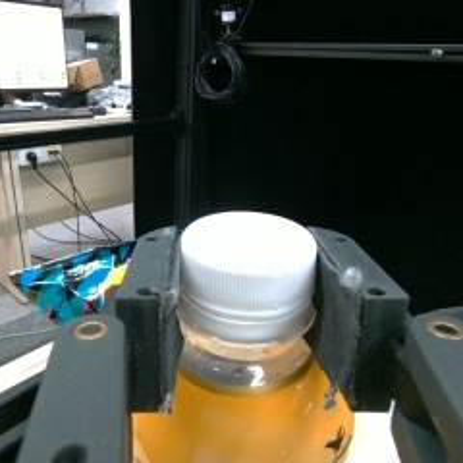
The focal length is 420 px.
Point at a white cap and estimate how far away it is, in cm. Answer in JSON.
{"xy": [245, 249], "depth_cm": 8.6}
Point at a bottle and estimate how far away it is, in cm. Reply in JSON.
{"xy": [257, 411], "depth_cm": 8.0}
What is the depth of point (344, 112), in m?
1.173
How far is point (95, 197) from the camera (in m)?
1.795
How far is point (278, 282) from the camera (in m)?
0.080
